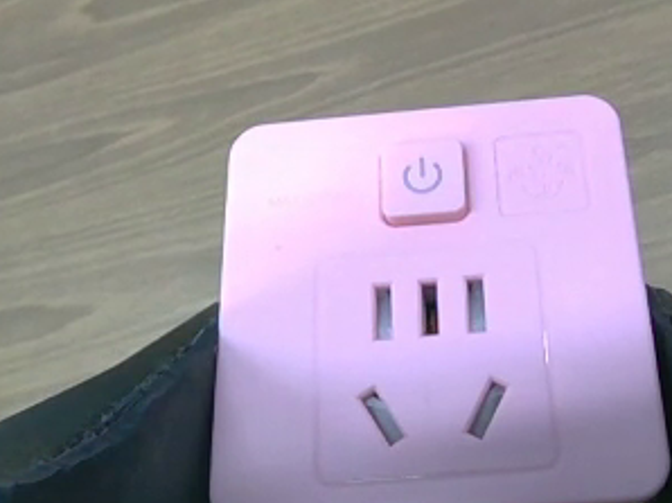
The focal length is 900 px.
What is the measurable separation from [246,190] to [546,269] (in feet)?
0.148

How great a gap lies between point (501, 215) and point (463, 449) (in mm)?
32

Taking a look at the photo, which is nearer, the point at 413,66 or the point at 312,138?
the point at 312,138

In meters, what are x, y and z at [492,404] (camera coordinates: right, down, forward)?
(0.020, 0.020, 0.116)

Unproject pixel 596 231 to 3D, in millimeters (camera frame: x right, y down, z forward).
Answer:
(36, -3, 119)

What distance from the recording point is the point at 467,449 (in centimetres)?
11.5

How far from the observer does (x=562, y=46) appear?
36.2cm

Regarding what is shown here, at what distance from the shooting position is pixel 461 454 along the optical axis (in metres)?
0.115

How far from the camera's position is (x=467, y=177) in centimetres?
12.5

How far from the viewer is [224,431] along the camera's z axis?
0.122m

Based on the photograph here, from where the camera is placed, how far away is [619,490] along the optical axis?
110mm

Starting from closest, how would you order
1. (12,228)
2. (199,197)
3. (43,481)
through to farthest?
1. (43,481)
2. (199,197)
3. (12,228)

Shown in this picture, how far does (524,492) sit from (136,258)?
0.347 meters

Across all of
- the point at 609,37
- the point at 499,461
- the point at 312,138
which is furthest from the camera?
the point at 609,37

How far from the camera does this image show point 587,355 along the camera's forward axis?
4.51 inches

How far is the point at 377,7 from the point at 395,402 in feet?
1.020

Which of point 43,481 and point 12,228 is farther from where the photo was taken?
point 12,228

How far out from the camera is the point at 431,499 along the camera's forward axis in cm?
11.4

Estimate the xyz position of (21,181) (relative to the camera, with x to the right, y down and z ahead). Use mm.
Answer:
(-155, -36, 473)

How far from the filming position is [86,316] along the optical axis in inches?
17.56

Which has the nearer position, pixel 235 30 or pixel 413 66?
pixel 413 66

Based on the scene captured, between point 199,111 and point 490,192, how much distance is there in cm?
32.7

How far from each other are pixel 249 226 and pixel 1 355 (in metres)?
0.368
